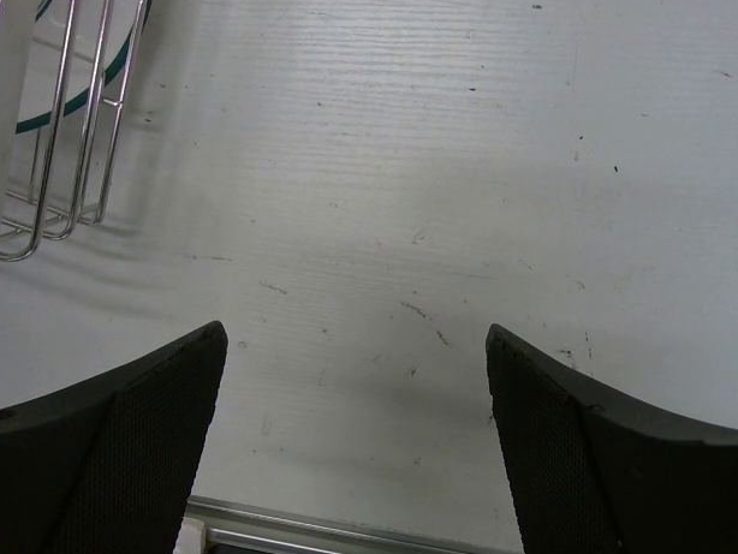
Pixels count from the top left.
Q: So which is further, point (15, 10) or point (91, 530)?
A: point (15, 10)
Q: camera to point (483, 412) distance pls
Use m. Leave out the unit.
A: 0.265
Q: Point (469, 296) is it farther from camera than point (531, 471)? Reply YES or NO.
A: YES.
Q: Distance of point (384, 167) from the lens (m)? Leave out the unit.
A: 0.246
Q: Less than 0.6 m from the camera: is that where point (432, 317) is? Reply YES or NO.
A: YES.
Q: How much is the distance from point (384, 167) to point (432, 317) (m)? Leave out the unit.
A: 0.085
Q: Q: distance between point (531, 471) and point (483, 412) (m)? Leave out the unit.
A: 0.167
